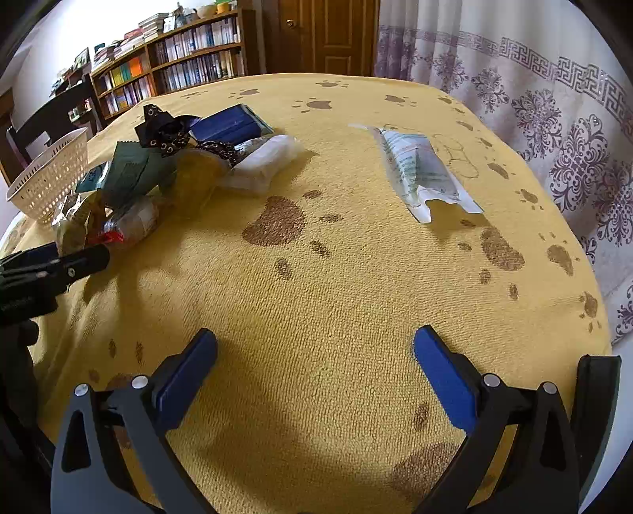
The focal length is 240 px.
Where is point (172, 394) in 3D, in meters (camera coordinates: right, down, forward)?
(-0.049, 0.046, 0.063)

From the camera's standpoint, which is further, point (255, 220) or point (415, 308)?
point (255, 220)

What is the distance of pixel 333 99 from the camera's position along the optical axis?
12.36 inches

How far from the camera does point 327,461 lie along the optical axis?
78 mm

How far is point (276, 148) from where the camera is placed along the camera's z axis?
18.4 cm

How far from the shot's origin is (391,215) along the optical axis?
0.160 metres

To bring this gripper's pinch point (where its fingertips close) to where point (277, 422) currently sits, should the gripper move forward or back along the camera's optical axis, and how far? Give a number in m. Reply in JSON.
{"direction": "back", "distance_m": 0.040}

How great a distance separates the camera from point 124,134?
0.300 meters

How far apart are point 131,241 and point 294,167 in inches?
5.58

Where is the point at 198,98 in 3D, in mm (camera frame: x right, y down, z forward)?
(-236, -327, 369)

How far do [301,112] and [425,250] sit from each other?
250 mm

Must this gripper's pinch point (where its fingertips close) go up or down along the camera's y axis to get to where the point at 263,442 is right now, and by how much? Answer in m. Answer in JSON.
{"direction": "down", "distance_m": 0.043}

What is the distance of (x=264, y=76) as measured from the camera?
43.1 centimetres

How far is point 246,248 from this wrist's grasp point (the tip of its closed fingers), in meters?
0.063

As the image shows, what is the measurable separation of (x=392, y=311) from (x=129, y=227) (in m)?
0.169

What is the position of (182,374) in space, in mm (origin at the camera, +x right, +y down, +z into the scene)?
(-49, 42, 73)

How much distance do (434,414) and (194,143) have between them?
0.761ft

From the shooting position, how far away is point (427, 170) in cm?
15.8

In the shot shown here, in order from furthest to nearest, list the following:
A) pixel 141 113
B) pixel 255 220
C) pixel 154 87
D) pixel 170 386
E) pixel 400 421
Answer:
pixel 154 87 → pixel 141 113 → pixel 255 220 → pixel 400 421 → pixel 170 386

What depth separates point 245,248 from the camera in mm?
145

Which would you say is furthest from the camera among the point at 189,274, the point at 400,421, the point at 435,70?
the point at 435,70

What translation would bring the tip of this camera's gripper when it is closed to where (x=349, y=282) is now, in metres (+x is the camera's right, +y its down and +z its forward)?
(0.017, -0.025, 0.001)

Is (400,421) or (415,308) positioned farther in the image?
(415,308)

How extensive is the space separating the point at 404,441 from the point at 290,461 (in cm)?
5.1

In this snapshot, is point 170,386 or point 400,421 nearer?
point 170,386

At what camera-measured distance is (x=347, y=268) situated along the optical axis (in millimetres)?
136

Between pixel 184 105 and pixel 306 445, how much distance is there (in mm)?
524
